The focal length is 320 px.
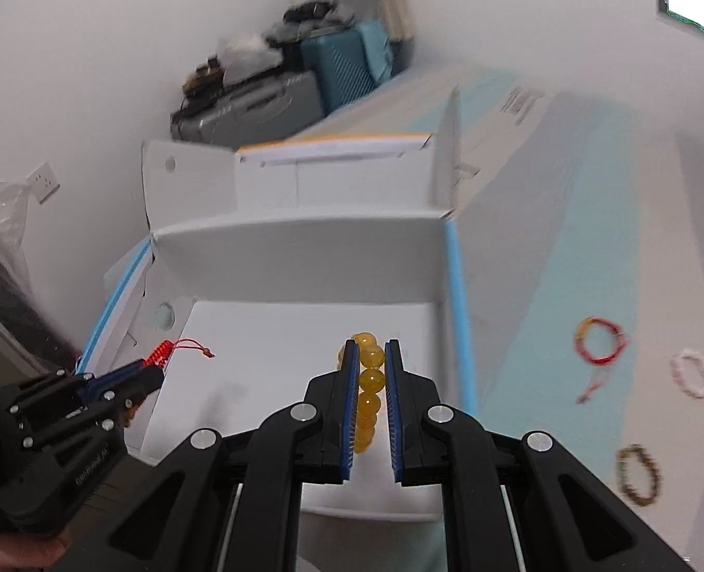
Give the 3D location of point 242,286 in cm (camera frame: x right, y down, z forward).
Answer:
(-13.3, 0.1, 37.3)

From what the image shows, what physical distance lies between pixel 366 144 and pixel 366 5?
97.1 centimetres

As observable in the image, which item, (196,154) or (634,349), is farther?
(196,154)

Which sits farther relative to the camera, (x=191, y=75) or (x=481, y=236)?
(x=191, y=75)

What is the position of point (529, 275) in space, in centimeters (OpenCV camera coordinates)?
(21.9, -1.2, 35.5)

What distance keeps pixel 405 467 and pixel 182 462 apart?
0.051 m

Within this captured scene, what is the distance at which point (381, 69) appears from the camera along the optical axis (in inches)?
39.66

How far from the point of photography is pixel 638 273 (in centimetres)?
32.0

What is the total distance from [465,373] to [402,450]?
0.387 ft

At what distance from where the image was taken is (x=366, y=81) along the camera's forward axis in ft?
3.272

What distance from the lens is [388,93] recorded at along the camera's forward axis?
0.866 m

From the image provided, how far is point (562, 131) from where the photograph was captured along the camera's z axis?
2.066ft

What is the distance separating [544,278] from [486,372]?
0.156m

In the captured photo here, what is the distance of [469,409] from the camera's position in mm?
159

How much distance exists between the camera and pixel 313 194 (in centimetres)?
50.9

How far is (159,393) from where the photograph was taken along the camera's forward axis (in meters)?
0.325

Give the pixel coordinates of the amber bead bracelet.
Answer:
(369, 391)

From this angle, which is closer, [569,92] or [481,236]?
[481,236]
